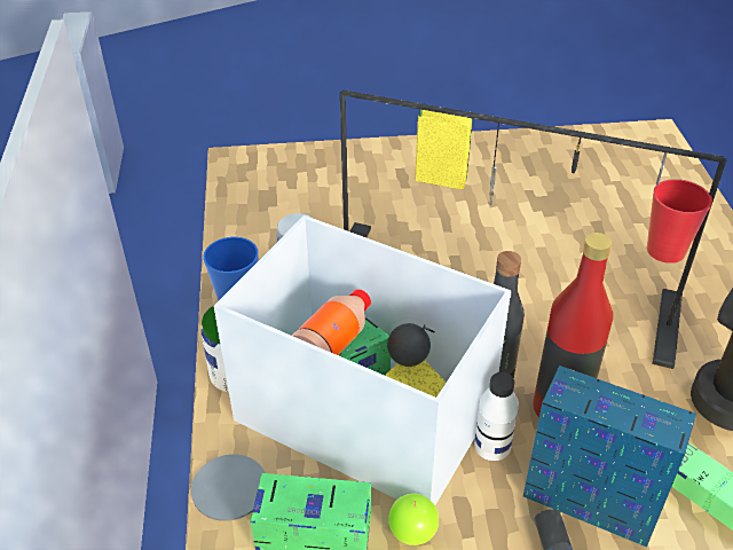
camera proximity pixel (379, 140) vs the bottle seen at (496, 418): the bottle seen at (496, 418)
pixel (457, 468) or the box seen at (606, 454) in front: the box seen at (606, 454)
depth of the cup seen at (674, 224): 112.3 cm
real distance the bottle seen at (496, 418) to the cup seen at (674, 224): 34.5 cm
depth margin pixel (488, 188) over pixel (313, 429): 47.9 cm
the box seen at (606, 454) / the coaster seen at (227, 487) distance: 47.1 cm
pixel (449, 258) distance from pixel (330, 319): 39.7 cm
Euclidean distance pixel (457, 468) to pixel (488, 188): 61.3 cm
